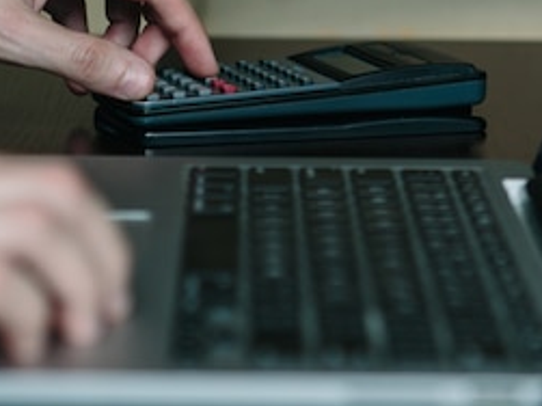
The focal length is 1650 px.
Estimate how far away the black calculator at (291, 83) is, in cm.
108.3
